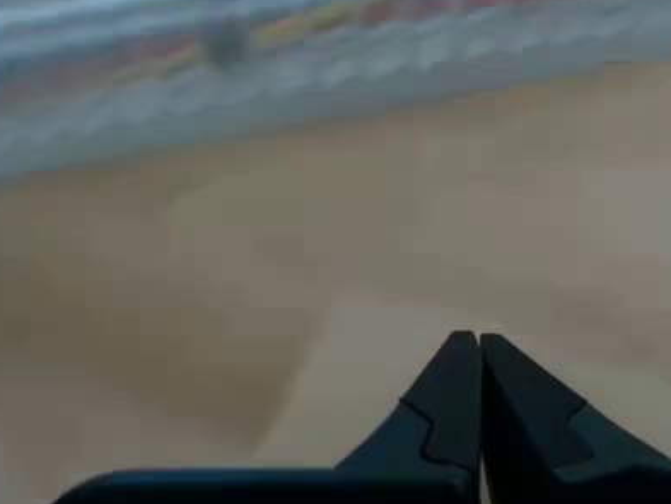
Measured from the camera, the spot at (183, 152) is 7.4 inches away.
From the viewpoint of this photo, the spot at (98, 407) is 5.7 inches away.
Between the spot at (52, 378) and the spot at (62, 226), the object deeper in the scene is the spot at (62, 226).
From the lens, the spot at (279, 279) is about 6.1 inches away.
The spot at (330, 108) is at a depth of 7.4 inches.
